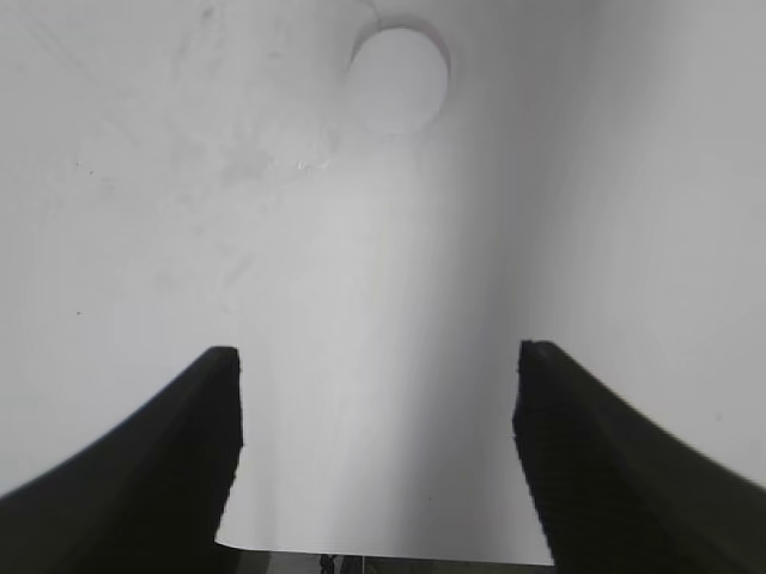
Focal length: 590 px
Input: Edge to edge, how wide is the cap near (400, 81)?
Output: Approximately 3.9 centimeters.
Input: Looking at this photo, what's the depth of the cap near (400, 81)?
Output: Approximately 23.0 centimeters.
